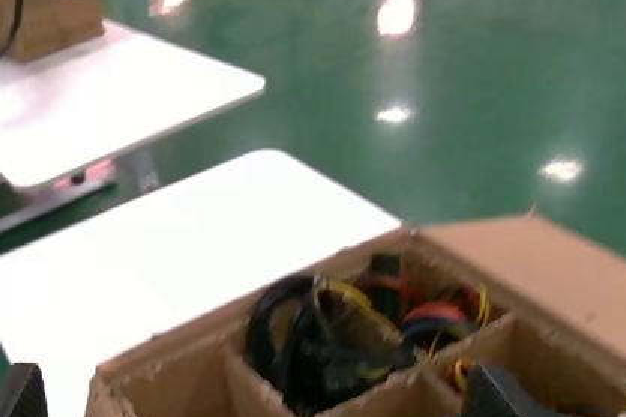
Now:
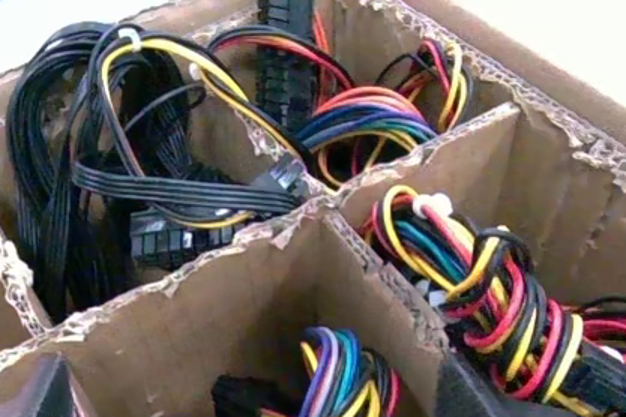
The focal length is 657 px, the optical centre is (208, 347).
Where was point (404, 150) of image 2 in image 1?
[460, 337]
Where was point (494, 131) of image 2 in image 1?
[504, 328]
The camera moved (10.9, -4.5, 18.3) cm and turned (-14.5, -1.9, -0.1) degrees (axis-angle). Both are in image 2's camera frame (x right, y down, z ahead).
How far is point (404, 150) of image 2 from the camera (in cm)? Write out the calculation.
Match in image 1: (460, 337)
Lens distortion: small
With the camera's turn undone = (460, 337) rotated by (14.5, 1.9, 0.1) degrees = (496, 166)
Disparity in x = 496 - 404 = 92 px
Pixels from centre = 496 - 208 = 288 px
Depth = (focal length · move right - pixels from centre · move ahead) / disparity = (657 · 10.9 - 288 · 18.3) / 92 = (7161.3 - 5270.4) / 92 = 1890.9 / 92 = 20.6 cm
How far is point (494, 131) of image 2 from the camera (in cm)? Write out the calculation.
Match in image 1: (504, 328)
Lens distortion: small
With the camera's turn undone = (504, 328) rotated by (14.5, 1.9, 0.1) degrees = (544, 155)
Disparity in x = 544 - 494 = 50 px
Pixels from centre = 544 - 208 = 336 px
Depth = (focal length · move right - pixels from centre · move ahead) / disparity = (657 · 10.9 - 336 · 18.3) / 50 = (7161.3 - 6148.8) / 50 = 1012.5 / 50 = 20.2 cm
